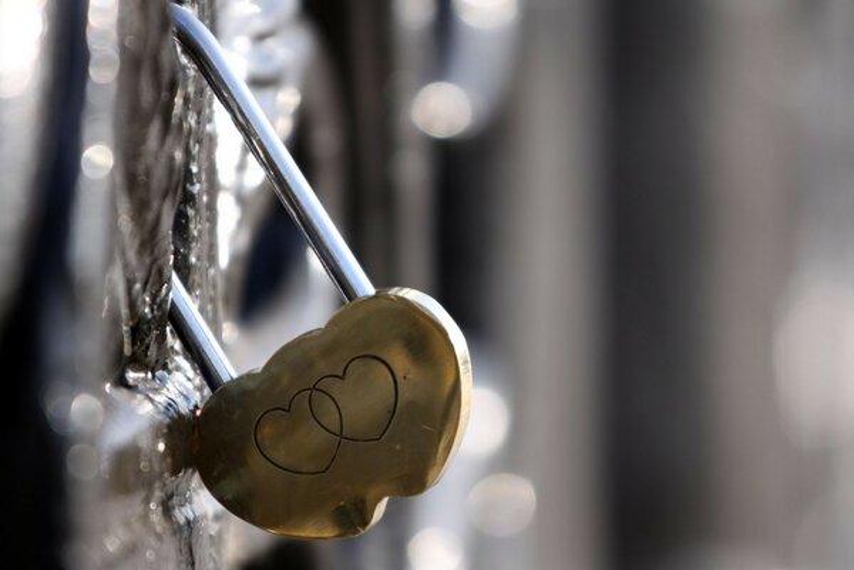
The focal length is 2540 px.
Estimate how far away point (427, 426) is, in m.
0.389
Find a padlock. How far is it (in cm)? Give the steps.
Position in the image: (323, 378)
Opposite edges: (187, 10), (362, 532)
Size in the image = sqrt((362 - 187)^2 + (532 - 10)^2) = 551 px
Physical size: about 8.5 cm
Distance from the camera = focal length * physical size / size in the image = 2540 * 8.5 / 551 = 39.2 cm
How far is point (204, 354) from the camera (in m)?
0.408
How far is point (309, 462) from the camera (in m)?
0.394
